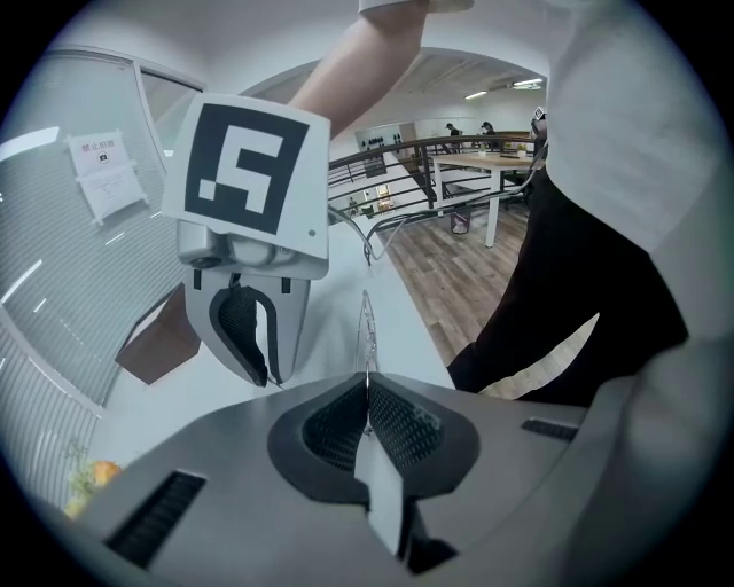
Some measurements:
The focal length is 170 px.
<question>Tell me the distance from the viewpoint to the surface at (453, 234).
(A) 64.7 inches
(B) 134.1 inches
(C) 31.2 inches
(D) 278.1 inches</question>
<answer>A</answer>
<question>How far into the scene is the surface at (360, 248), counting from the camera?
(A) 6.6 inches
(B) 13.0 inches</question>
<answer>B</answer>
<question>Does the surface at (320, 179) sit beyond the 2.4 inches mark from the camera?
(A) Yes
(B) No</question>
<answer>A</answer>
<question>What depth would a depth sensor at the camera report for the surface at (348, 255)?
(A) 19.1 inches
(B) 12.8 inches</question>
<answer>B</answer>
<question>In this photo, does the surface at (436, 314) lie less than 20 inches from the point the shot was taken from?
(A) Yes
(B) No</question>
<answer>B</answer>
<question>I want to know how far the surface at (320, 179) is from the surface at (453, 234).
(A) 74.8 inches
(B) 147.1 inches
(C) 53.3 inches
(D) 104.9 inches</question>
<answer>A</answer>
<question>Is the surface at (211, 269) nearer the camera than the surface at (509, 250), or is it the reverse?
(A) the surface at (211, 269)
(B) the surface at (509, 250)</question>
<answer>A</answer>
